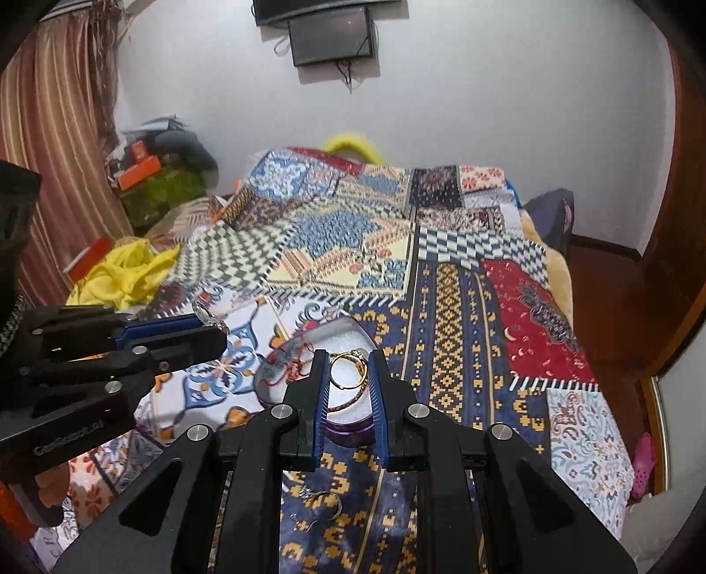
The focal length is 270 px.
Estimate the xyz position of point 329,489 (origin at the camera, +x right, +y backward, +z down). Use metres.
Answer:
(-0.010, -0.145, 0.129)

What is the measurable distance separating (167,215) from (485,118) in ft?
5.30

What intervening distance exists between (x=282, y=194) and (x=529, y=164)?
129.1cm

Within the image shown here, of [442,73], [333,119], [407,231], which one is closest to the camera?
[407,231]

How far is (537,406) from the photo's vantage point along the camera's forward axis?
15.8 centimetres

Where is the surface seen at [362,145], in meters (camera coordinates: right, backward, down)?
(0.092, -1.264, -0.753)

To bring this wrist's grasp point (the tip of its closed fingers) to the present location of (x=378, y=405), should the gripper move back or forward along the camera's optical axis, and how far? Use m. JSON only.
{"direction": "back", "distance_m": 0.045}

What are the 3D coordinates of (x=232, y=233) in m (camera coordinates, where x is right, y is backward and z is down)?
(-0.224, -0.509, -0.117)

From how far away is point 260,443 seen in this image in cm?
6.3

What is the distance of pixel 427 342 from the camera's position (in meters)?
0.23

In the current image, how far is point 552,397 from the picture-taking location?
0.16 metres

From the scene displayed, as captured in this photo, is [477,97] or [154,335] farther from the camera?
[477,97]

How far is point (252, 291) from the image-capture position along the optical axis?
319 mm

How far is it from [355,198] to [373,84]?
0.93 meters

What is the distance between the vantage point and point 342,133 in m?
1.26

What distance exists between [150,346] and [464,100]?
1448 millimetres

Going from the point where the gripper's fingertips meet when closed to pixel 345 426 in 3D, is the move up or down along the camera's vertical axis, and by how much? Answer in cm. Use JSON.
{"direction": "down", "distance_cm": 4.5}

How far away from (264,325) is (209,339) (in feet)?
0.51

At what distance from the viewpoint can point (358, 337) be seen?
213mm

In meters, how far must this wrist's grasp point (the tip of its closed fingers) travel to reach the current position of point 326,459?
0.09

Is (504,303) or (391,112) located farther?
(391,112)

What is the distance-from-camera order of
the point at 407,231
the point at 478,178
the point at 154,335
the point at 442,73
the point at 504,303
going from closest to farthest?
the point at 154,335 → the point at 504,303 → the point at 407,231 → the point at 478,178 → the point at 442,73

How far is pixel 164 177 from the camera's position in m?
1.27

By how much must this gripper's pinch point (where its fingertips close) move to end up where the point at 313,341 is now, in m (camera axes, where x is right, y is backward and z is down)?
(-0.027, -0.093, 0.004)

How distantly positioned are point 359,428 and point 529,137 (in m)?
1.51

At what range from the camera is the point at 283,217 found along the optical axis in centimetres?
48.0

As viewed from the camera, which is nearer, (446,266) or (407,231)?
(446,266)
